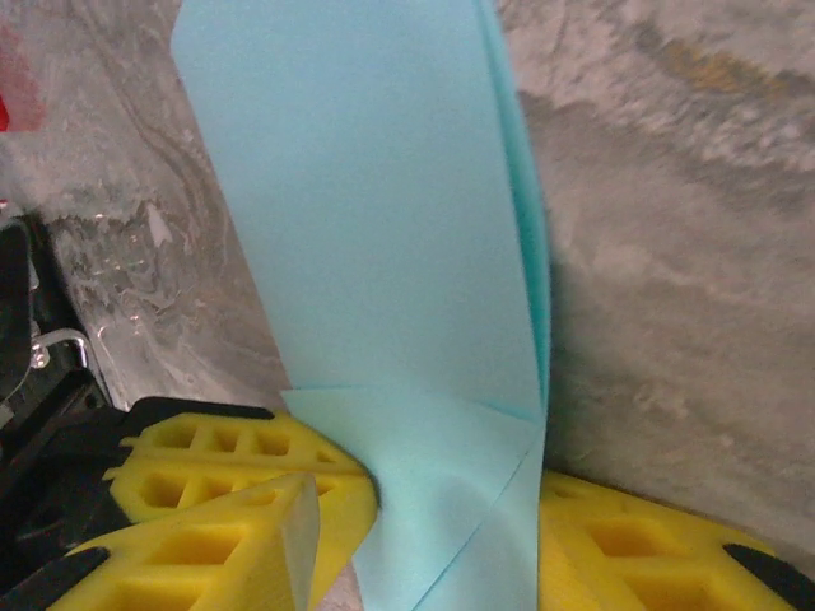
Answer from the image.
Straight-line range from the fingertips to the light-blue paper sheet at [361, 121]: 2.9 inches.
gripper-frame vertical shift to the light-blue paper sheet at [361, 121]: Up: 2.5 inches.
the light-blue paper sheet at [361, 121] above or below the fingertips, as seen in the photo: Above.
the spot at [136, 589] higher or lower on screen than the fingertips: Lower.
